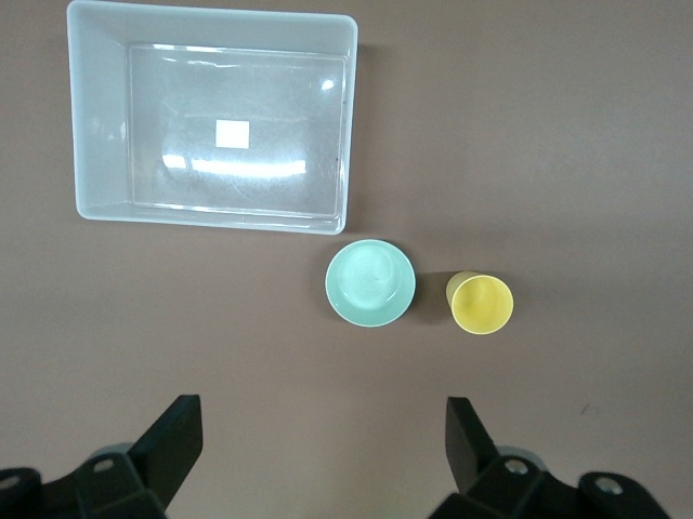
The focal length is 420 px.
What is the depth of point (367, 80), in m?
0.56
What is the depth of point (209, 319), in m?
0.62
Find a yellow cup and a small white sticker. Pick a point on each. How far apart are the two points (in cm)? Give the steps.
Yellow cup: at (480, 300), depth ≈ 58.4 cm
Small white sticker: at (232, 132), depth ≈ 57.0 cm
Gap in the image plane ≈ 41.2 cm
Depth gap = 58.4 − 57.0 = 1.4 cm
Straight-line distance = √(gap in the image plane² + depth gap²) = √(41.2² + 1.4²) = 41.2 cm
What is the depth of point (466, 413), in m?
0.13
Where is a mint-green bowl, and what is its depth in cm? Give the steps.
Position in the image: (369, 280)
Edge pixels: (326, 283), (415, 283)
Span in pixels = 415 − 326 = 89 px
Real span ≈ 12.4 cm
Depth = focal length × real span / span in pixels = 420 × 12.4 / 89 = 58.5 cm
